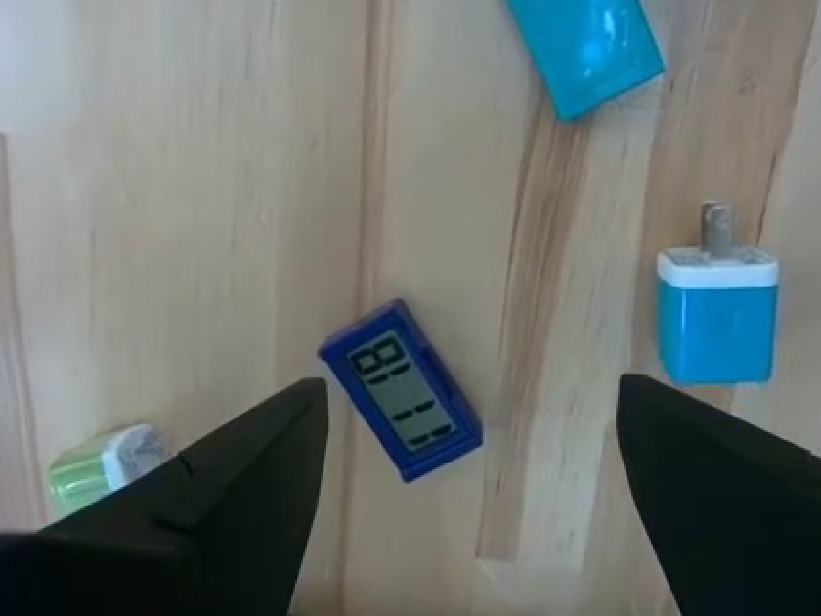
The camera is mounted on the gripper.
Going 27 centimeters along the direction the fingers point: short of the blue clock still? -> no
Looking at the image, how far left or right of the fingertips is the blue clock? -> Approximately 1.8 centimeters to the left.
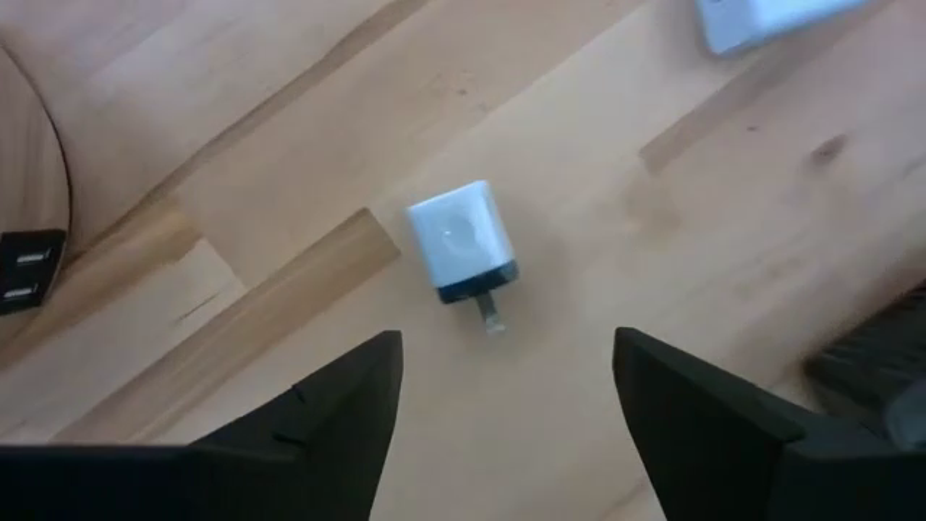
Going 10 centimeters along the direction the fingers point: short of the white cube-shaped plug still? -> no
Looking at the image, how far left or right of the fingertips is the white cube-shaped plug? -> Approximately 1.1 centimeters to the left.
